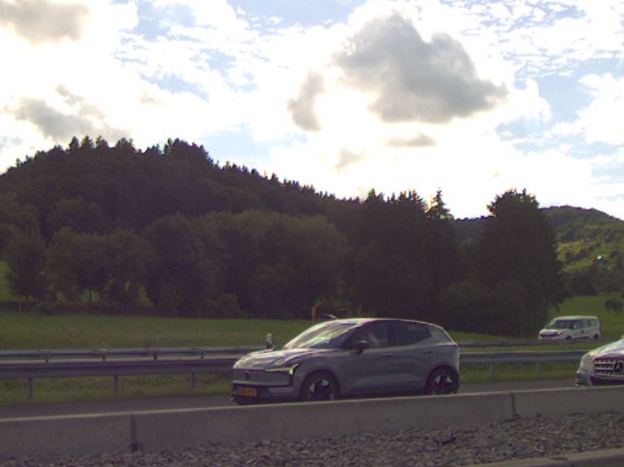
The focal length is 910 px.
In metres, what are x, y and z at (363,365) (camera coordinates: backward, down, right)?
(-15.02, 2.08, 0.79)

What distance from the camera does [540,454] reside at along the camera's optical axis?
17.8 feet

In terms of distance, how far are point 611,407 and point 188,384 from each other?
43.8 feet

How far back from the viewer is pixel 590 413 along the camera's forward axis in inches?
298

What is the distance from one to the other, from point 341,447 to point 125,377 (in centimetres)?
1836

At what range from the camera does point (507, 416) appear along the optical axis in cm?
726

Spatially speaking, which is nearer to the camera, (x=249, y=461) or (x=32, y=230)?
(x=249, y=461)

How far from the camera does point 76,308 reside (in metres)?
72.0

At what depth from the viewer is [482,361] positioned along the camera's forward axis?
16.6 meters

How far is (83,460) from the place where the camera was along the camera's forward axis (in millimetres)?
4805

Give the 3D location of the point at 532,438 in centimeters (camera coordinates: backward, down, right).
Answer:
(-586, 123, 134)

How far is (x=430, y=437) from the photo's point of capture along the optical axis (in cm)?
593

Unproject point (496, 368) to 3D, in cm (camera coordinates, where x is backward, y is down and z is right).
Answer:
(-1686, 234, 322)

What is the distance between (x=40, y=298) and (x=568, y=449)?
69.4 m

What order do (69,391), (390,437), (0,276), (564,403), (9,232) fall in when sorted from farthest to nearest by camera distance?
1. (9,232)
2. (0,276)
3. (69,391)
4. (564,403)
5. (390,437)

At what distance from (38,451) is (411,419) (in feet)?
10.1

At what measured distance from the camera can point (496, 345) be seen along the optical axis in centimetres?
1693

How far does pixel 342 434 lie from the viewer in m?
6.13

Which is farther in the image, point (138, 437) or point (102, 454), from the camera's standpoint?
point (138, 437)

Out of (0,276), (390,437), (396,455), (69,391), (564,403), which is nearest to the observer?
(396,455)

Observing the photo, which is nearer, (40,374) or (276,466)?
(276,466)

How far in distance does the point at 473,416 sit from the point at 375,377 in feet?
25.9

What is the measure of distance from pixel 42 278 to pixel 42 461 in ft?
243
